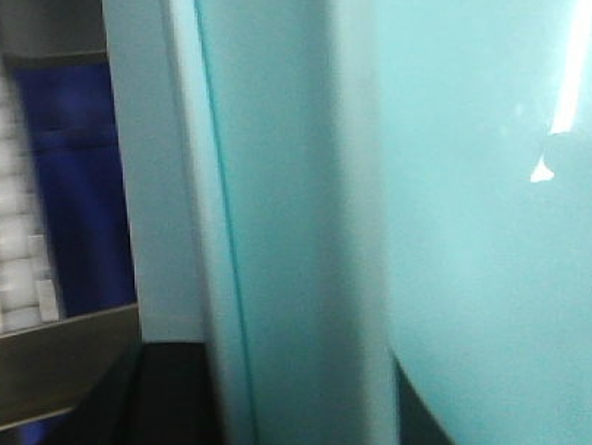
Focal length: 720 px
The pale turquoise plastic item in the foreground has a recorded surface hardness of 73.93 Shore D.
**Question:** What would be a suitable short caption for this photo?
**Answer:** Close view of turquoise plastic surfaces

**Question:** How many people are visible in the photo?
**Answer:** None

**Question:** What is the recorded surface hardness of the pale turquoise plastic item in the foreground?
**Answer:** Its recorded surface hardness is 73.93 Shore D.

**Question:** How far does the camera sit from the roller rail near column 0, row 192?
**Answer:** Somewhere near 49.0 centimetres.

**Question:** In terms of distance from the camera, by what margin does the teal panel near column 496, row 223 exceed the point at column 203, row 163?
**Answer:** Just about 10.7 centimetres.

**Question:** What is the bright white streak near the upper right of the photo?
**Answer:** A reflection of light

